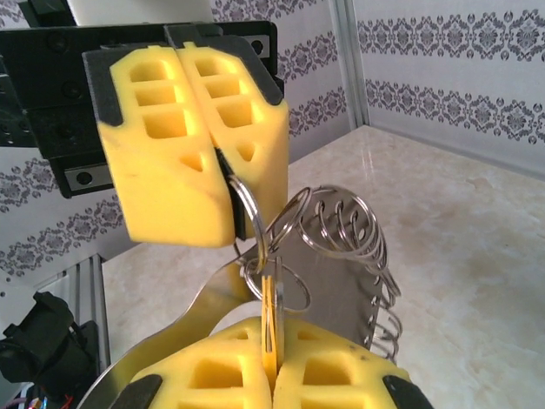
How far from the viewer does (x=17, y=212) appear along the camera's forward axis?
25.53 inches

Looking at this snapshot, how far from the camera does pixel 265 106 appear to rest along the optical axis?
97 millimetres

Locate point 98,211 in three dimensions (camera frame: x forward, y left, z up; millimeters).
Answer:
(715, 366, -14)

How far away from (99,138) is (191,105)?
0.063 meters

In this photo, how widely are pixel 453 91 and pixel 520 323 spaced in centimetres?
44.9

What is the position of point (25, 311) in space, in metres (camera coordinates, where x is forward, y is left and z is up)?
(0.402, 0.295, -0.128)

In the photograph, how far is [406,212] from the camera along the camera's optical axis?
57.2 cm

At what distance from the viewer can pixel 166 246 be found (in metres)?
0.694

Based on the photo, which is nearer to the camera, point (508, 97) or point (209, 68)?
point (209, 68)

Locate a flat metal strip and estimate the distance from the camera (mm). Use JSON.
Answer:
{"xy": [334, 273], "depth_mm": 139}

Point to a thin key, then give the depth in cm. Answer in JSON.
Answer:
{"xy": [276, 296], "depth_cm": 7.3}

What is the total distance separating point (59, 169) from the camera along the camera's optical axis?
137 millimetres

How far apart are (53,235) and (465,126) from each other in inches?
33.50

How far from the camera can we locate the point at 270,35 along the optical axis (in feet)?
0.514

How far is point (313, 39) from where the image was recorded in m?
0.788

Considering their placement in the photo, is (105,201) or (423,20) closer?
(423,20)

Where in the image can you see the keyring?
(247,204)

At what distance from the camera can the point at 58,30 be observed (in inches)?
4.34

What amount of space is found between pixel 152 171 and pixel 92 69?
0.042 metres
